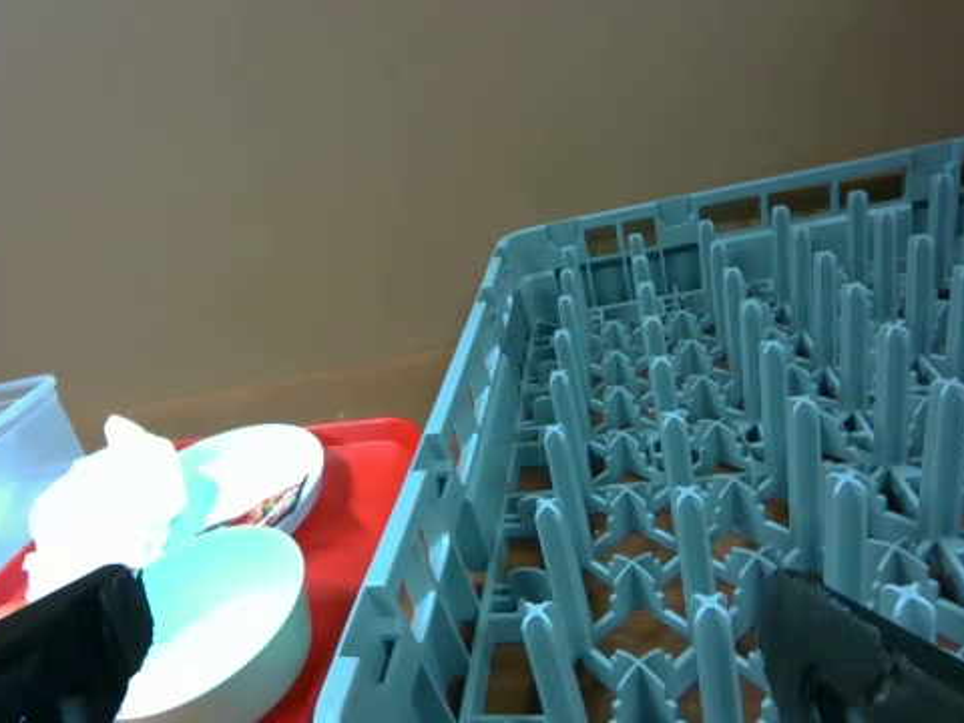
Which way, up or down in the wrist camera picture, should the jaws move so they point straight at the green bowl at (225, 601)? In the camera picture, the vertical way to aim at the green bowl at (225, 601) is down.
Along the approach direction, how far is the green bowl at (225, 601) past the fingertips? The green bowl at (225, 601) lies ahead of the gripper tips, along the gripper axis, by 0.204 metres.
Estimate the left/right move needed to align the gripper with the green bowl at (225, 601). The side offset from the fingertips to the green bowl at (225, 601) works out to 0.127 metres left.
